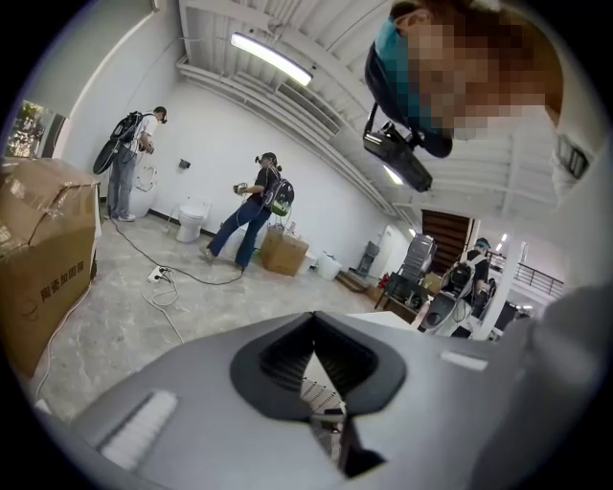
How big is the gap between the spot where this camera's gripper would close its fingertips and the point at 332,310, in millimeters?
2004

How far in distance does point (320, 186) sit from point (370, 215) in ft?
6.514

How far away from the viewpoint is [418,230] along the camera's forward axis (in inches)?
173.46

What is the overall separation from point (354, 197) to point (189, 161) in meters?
3.788

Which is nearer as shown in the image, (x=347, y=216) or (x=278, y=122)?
(x=278, y=122)

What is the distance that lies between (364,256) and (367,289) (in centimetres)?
117.0

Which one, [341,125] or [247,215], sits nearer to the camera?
[247,215]

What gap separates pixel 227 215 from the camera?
2416 mm

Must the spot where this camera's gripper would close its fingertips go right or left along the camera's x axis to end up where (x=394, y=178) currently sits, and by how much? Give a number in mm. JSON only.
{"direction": "right", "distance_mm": 1610}

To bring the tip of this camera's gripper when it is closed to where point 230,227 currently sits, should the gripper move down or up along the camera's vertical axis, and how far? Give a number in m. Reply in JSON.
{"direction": "up", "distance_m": 0.240}

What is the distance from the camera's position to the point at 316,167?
2.968 m

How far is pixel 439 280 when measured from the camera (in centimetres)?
223.5

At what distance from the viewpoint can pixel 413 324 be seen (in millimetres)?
804

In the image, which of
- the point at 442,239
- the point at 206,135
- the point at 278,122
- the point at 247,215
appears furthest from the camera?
the point at 442,239

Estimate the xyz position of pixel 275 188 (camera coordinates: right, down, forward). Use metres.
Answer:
(-0.402, -0.625, 1.548)

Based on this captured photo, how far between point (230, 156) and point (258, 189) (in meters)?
1.372

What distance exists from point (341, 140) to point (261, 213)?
2342 millimetres

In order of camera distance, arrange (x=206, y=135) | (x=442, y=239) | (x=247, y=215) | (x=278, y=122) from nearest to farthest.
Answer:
1. (x=247, y=215)
2. (x=206, y=135)
3. (x=278, y=122)
4. (x=442, y=239)

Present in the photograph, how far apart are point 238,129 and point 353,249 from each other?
4094 mm

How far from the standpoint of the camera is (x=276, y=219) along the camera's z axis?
2.882m

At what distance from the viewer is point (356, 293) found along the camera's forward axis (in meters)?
3.251

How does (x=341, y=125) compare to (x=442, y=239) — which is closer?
(x=341, y=125)

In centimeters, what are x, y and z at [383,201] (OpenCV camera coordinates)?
(200.7, -114.8, 364.4)

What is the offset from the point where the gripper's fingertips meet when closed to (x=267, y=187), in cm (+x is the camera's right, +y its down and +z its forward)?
(-50.8, -70.3, 145.9)

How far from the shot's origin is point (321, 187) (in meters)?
3.157

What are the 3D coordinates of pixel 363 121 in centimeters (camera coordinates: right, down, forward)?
(84.9, -197.4, 183.0)

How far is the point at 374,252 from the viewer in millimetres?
4462
